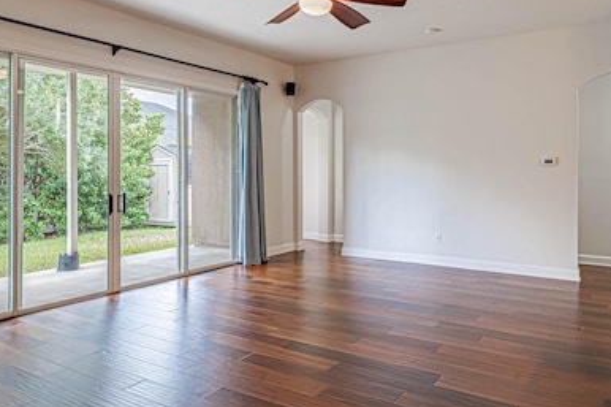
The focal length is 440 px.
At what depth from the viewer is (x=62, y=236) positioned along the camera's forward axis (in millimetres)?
4643

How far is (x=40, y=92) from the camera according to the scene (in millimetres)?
4396

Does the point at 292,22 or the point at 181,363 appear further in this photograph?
the point at 292,22

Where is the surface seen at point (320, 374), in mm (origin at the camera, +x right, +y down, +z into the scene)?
(120, 1063, 2879)

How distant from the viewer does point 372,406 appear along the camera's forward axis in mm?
2477

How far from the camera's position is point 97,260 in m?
4.93

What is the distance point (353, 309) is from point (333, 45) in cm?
340

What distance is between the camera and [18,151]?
4223mm

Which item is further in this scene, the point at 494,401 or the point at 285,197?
the point at 285,197

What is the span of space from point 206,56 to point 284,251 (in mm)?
3039

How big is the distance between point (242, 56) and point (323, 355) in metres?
4.38

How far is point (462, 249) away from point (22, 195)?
4.69 m

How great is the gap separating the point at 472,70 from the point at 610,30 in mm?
1564

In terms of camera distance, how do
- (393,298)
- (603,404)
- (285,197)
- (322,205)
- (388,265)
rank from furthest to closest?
1. (322,205)
2. (285,197)
3. (388,265)
4. (393,298)
5. (603,404)

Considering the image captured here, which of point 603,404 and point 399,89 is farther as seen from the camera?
point 399,89

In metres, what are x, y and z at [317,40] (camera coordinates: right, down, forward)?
(0.18, -2.05, 5.45)

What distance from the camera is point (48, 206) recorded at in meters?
4.50

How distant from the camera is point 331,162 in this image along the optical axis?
26.5ft

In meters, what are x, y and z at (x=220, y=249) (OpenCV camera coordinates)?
(-1.08, 0.59, 6.23)

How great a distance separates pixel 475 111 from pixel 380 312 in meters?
2.90

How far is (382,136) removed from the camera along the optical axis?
20.3 feet

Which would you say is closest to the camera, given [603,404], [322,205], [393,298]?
[603,404]

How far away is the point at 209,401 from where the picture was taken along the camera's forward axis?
8.69ft
